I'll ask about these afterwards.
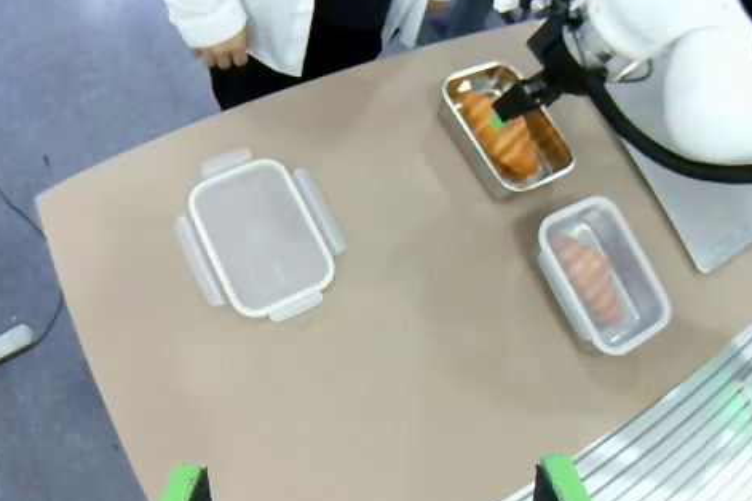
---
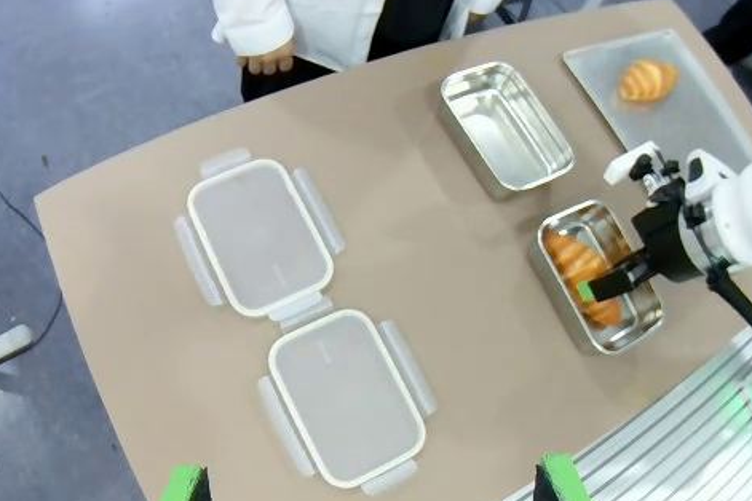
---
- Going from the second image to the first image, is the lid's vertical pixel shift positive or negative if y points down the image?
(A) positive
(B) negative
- (B) negative
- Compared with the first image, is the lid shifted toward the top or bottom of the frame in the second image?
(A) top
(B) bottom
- (B) bottom
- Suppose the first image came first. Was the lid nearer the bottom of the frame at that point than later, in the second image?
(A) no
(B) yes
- (A) no
